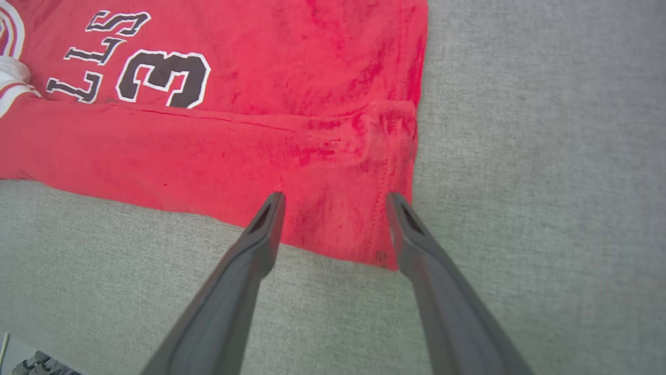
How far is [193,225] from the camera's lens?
0.160m

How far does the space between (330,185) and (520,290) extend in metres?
0.111

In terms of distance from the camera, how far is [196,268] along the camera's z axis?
15.6cm

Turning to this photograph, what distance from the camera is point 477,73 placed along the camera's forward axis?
0.490ft

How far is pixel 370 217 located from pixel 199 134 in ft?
0.385

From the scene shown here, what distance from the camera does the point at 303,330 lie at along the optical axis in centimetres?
14.0

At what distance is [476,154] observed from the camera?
5.49 inches

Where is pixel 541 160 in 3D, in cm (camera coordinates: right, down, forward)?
(11.3, -1.3, 13.4)

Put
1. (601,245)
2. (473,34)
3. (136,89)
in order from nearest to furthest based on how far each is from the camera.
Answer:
(601,245), (473,34), (136,89)

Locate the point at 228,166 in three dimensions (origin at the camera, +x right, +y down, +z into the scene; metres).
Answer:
(-0.064, -0.011, 0.158)

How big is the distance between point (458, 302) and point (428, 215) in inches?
3.04

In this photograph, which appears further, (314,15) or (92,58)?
(92,58)

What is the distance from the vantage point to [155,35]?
19.5cm

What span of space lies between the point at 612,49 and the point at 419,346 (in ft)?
0.678

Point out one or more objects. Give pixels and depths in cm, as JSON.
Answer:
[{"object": "garment", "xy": [260, 156], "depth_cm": 15.4}]

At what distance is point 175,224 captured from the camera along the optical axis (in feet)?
0.535

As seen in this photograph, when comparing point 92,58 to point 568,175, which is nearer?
point 568,175

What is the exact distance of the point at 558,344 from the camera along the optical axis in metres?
0.119
